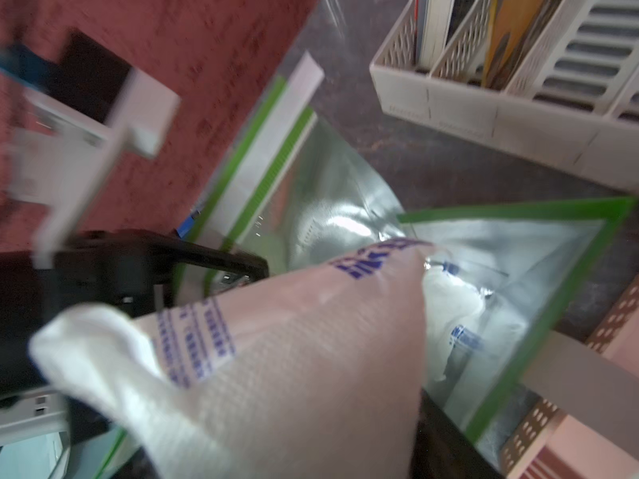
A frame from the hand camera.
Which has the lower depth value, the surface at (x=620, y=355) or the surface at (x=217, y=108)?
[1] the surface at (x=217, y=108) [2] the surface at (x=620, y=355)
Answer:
2
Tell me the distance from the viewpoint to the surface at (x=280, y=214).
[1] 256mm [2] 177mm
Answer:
2
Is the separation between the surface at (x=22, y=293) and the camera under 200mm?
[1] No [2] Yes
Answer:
2
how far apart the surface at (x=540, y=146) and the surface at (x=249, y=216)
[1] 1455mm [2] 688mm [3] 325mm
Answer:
3
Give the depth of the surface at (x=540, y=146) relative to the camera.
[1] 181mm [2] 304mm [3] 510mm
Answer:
2
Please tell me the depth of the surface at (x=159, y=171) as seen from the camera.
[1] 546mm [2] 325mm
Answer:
1
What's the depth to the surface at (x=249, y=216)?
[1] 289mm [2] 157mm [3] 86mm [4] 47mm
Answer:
2
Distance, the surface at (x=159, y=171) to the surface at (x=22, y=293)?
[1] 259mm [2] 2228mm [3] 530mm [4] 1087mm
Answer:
3
